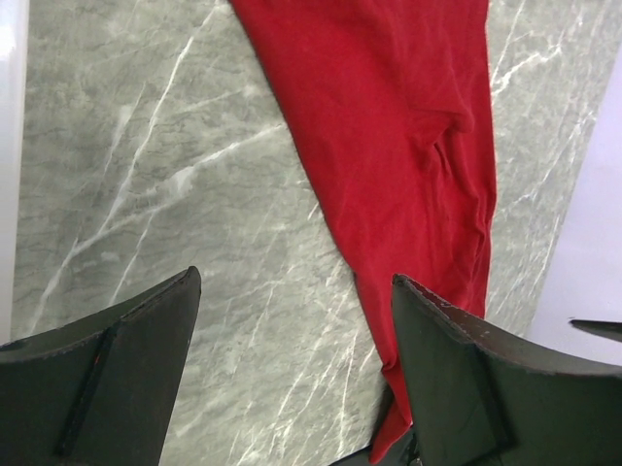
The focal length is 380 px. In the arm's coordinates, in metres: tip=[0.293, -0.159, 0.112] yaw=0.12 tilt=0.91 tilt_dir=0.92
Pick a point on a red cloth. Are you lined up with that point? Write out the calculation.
Red cloth: pixel (379, 82)
Spot straight below the gripper: (185, 229)
Error right in the image ~ 0.146 m
Error up in the image ~ 0.090 m
Image right, in the arm's axes = (cos(yaw), sin(yaw)) = (cos(0.12), sin(0.12)) = (0.993, 0.120)
Image up, in the arm's axes = (-sin(yaw), cos(yaw)) = (-0.120, 0.993)
Move = error right * image right + error up * image up = 0.146 * (0.993, 0.120) + 0.090 * (-0.120, 0.993) = (0.134, 0.107) m
Target = tip + move = (0.293, -0.159) + (0.134, 0.107) = (0.427, -0.052) m
Distance to move = sqrt(0.134**2 + 0.107**2) = 0.171 m
Lined up (within 0.02 m)? 0.171 >= 0.02, so no
